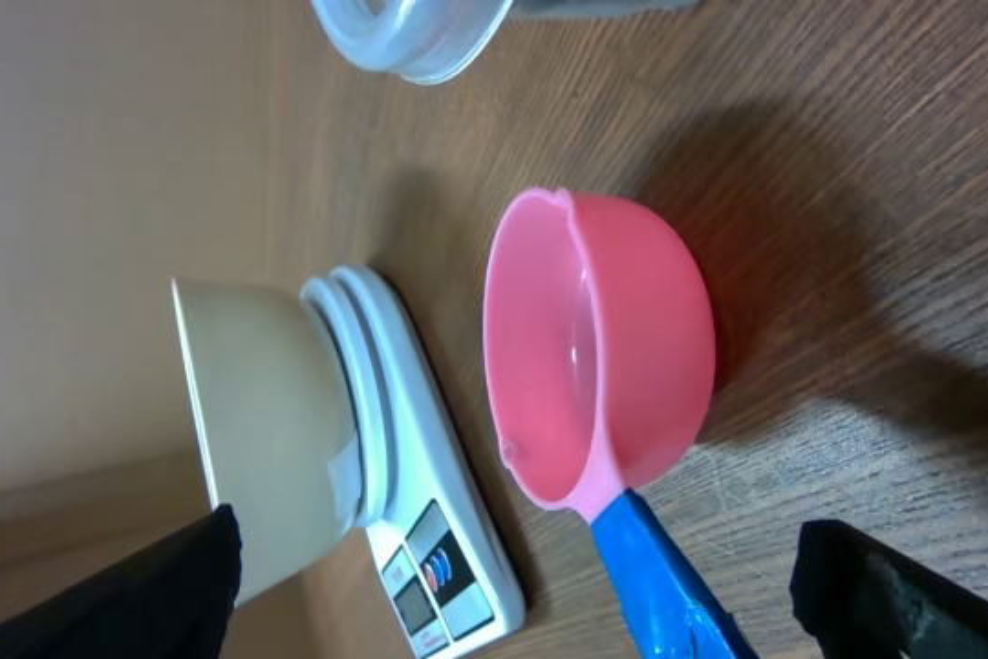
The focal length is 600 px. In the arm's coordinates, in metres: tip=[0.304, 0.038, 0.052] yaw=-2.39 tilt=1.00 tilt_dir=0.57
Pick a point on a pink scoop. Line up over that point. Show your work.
Pink scoop: at (571, 330)
Where the gripper would land: (779, 443)
Gap right in the picture: about -0.061 m
Gap up in the picture: about 0.013 m
Picture right, in the arm's axes = (cos(yaw), sin(yaw)) = (cos(-2.39), sin(-2.39)) = (-0.731, -0.683)
Picture up, in the arm's axes = (-sin(yaw), cos(yaw)) = (0.683, -0.731)
Move = gap right * picture right + gap up * picture up = -0.061 * (-0.731, -0.683) + 0.013 * (0.683, -0.731) = (0.053, 0.032) m
Target = tip + move = (0.304, 0.038) + (0.053, 0.032) = (0.357, 0.070) m
Distance to move = sqrt(0.053^2 + 0.032^2) = 0.062 m
Already lined up (within 0.02 m)? 0.062 >= 0.02, so no
